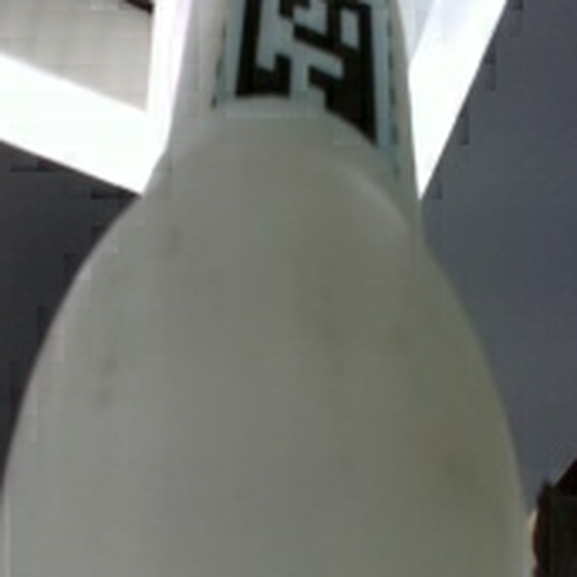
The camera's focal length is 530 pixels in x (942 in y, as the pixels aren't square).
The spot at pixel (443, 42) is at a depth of 0.15 m.
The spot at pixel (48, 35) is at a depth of 0.16 m.
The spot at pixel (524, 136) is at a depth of 0.21 m.
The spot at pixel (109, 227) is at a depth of 0.22 m.
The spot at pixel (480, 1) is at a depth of 0.15 m.
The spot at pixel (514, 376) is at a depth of 0.28 m.
